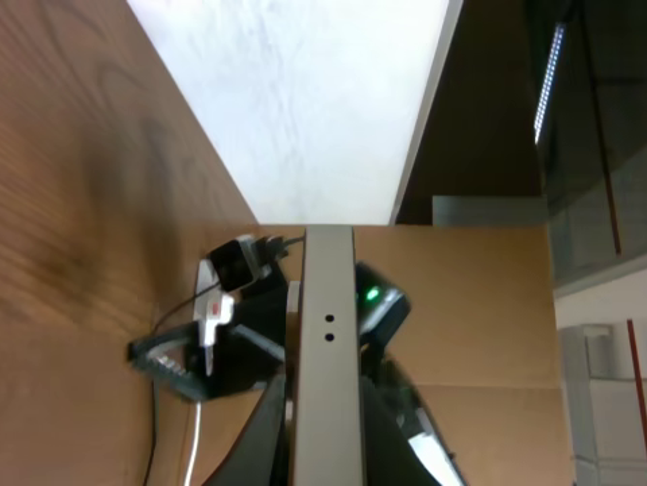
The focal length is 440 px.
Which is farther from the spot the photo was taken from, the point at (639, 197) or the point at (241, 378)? the point at (639, 197)
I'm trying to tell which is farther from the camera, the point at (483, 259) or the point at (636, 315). the point at (636, 315)
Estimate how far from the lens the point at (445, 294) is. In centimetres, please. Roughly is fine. approximately 112 centimetres
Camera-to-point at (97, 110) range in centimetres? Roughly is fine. approximately 44 centimetres
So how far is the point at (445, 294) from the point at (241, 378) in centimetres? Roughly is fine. approximately 86 centimetres
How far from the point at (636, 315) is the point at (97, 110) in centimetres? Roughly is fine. approximately 338 centimetres
